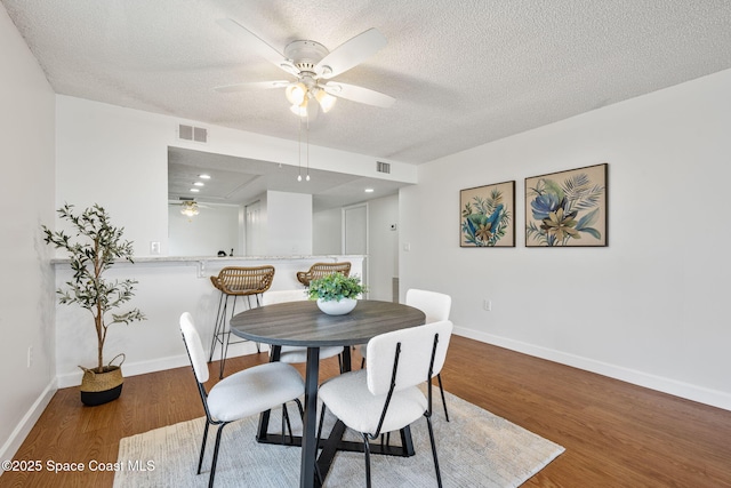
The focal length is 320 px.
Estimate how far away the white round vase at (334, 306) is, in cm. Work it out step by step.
Endpoints: (316, 305), (357, 303)
Real span ≈ 23.2 cm
Span in the image = √((357 − 316)² + (305 − 303)²) = 41 px
Distance = focal length × real span / span in the image = 320 × 23.2 / 41 = 181.1 cm
